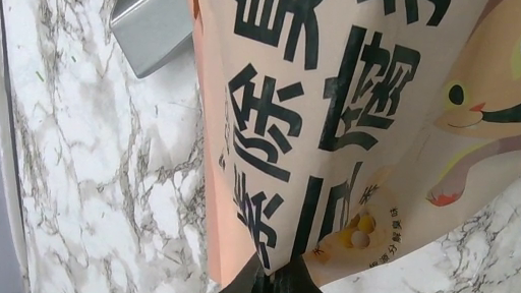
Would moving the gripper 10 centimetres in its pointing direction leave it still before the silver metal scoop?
Yes
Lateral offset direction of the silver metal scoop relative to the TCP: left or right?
The answer is left.
